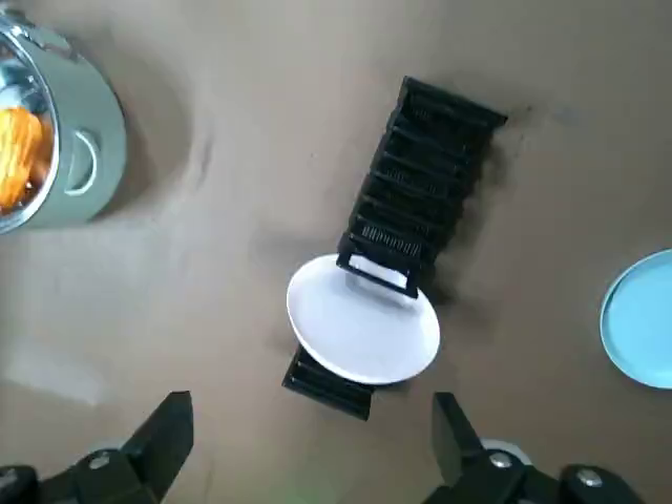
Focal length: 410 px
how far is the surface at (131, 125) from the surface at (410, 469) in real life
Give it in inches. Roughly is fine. 25
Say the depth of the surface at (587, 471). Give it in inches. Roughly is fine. 4
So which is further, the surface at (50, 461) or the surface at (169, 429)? surface at (50, 461)
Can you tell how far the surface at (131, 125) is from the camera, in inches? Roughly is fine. 22
